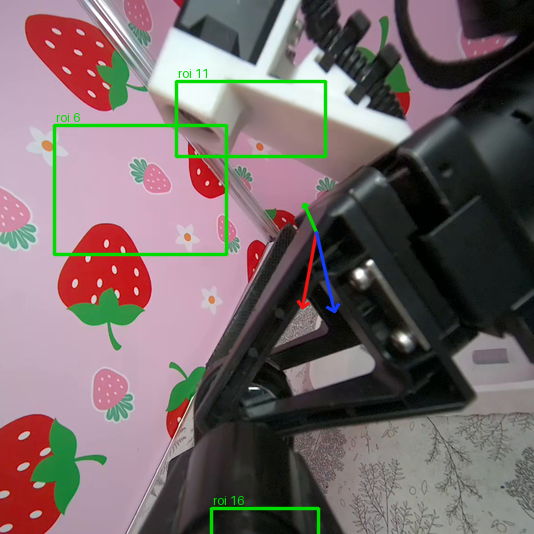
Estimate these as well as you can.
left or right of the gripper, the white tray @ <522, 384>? Right
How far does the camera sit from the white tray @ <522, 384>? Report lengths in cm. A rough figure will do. 24 cm
